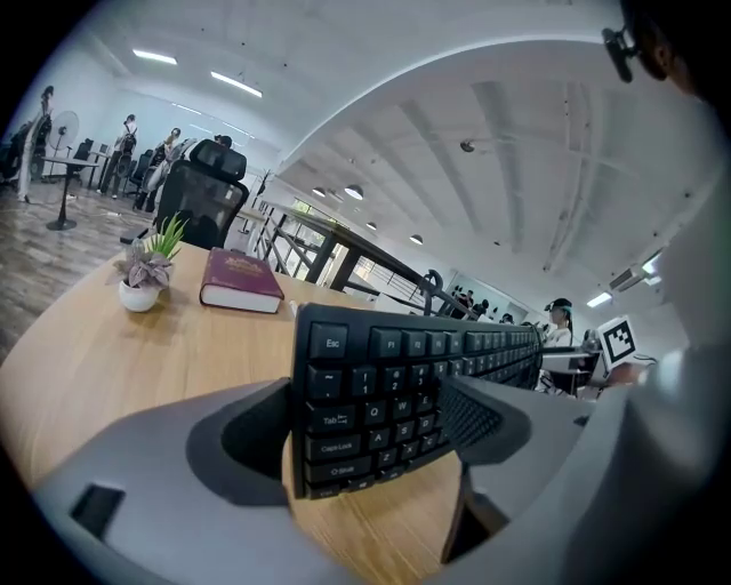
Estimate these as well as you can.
Tell me the distance from the viewpoint to pixel (352, 146). No need to be exact.
approximately 384 cm

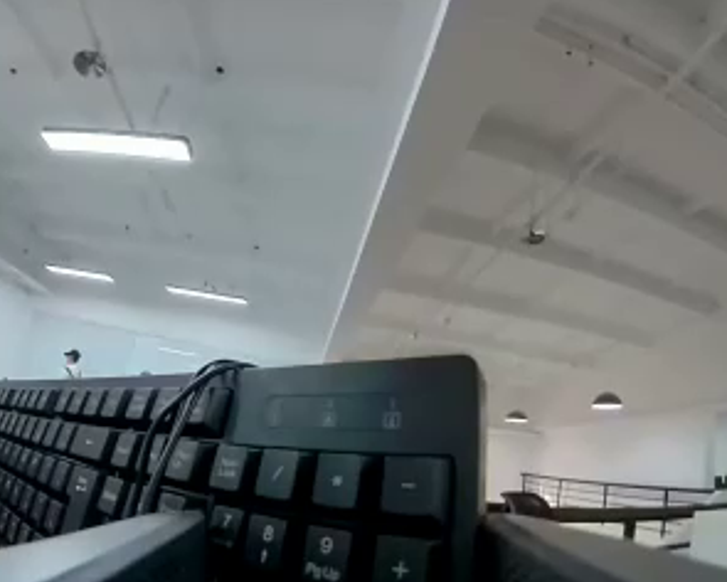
Tell me the distance from the viewpoint to pixel (328, 538). No need to be exact.
approximately 9 cm

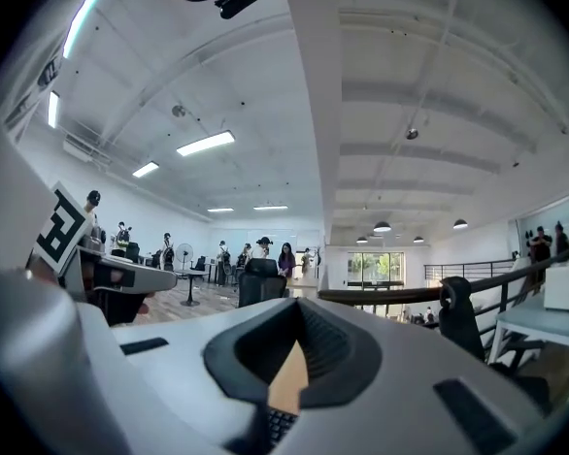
Tell me the distance from the viewpoint to pixel (399, 178). No need to be exact.
approximately 347 cm

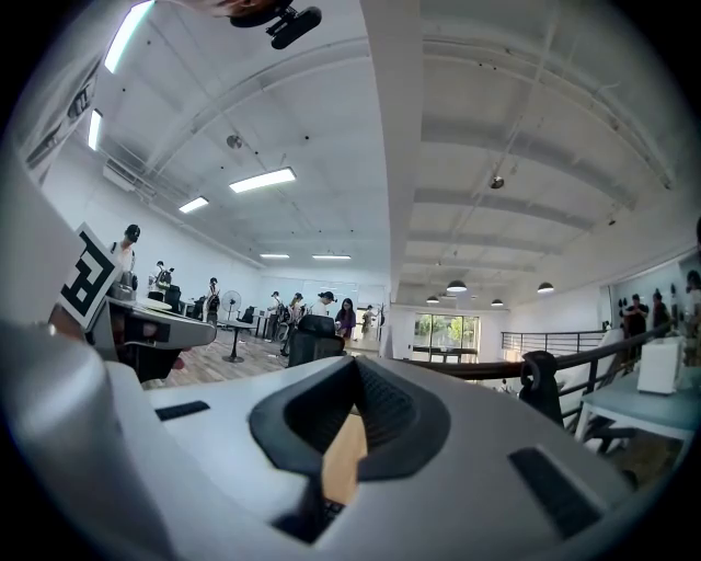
Tell me the distance from the viewpoint to pixel (346, 288). No need to be exact.
approximately 563 cm

